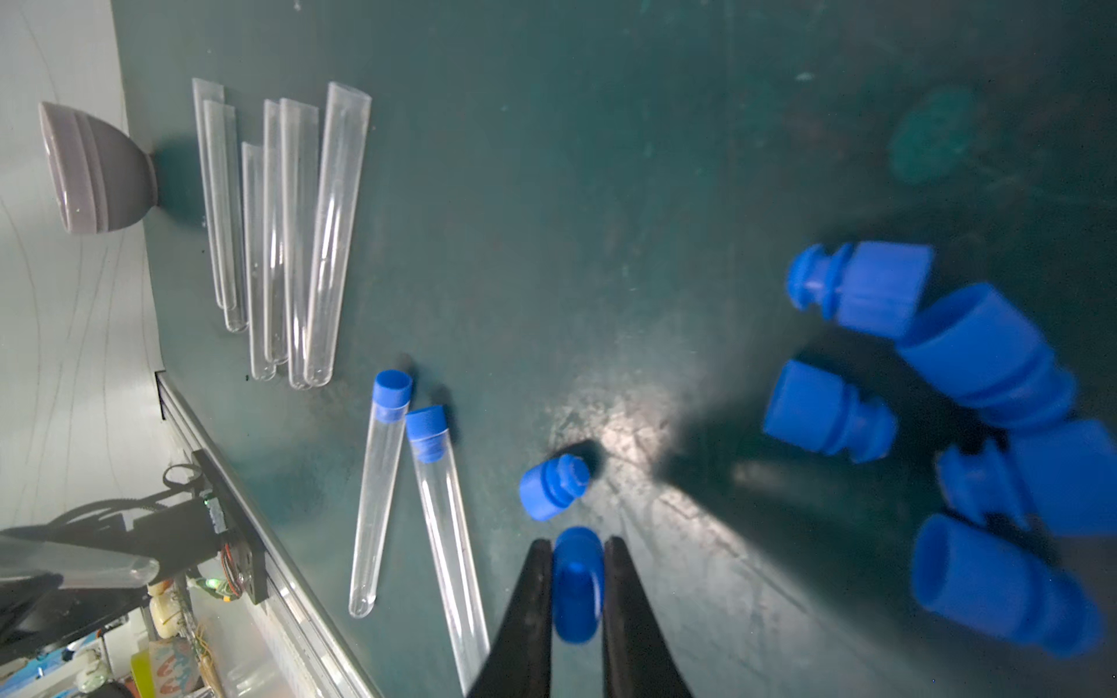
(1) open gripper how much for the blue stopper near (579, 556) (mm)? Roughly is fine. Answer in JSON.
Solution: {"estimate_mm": 10}
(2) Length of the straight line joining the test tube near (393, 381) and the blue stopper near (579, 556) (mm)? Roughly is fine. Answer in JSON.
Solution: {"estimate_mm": 128}
